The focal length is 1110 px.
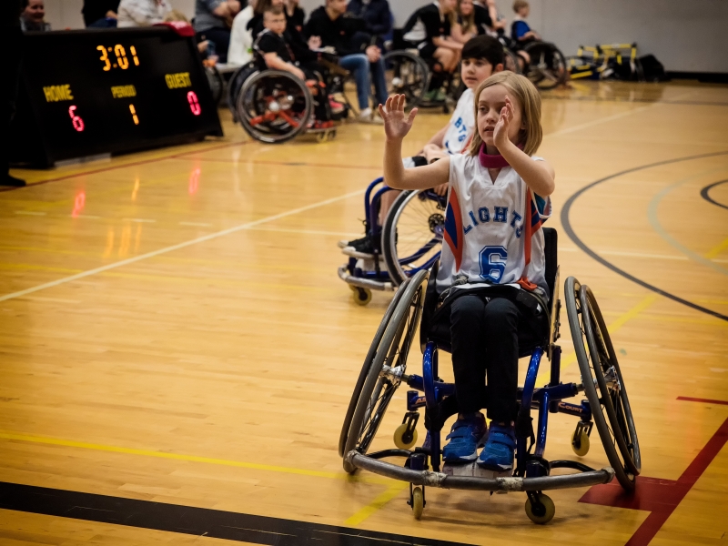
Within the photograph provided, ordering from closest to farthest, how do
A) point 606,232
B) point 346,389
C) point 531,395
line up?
point 531,395
point 346,389
point 606,232

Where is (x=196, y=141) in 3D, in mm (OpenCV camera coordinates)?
(-1533, -1201, 10094)

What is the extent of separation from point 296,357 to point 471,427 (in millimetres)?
1425

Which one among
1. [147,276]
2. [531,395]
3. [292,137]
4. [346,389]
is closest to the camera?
[531,395]

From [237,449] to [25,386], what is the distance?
0.93 m

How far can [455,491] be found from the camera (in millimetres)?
2828

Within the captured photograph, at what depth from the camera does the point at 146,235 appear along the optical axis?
20.1 ft

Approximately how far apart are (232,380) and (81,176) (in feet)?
15.7

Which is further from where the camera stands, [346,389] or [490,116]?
[346,389]

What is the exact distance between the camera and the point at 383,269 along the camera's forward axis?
4.84 m

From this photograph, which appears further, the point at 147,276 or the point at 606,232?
the point at 606,232

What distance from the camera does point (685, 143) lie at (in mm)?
10195

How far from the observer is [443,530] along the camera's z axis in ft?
8.47

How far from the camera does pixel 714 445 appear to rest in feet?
10.3

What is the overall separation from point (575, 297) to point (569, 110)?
10782 millimetres

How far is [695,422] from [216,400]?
1482 millimetres

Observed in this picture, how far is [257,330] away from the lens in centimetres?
433

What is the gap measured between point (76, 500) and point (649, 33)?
16.4m

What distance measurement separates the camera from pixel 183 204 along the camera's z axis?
7.04 metres

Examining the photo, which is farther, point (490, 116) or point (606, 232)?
point (606, 232)

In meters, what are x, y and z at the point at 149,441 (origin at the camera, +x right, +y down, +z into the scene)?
(-0.61, 0.48, 3.16)

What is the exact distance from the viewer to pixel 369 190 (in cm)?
480

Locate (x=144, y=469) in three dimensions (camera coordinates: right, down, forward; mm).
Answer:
(-586, 523, 2949)
